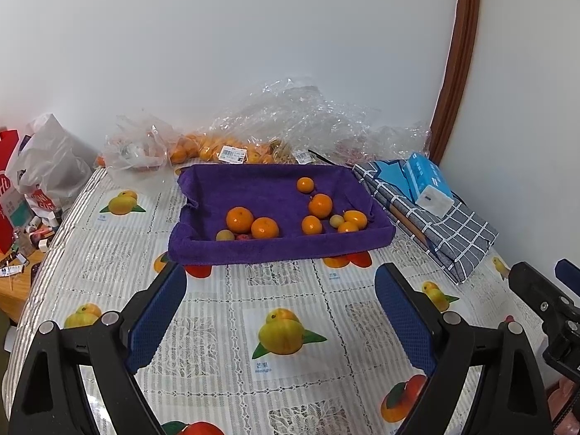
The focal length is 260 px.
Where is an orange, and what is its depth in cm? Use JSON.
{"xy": [240, 218], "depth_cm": 37.4}
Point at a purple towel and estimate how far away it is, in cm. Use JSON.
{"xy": [265, 189], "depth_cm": 49.5}
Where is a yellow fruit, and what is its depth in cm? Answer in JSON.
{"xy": [120, 205], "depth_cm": 38.9}
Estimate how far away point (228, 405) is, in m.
0.183
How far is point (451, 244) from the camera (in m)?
0.391
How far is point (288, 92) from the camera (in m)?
0.595
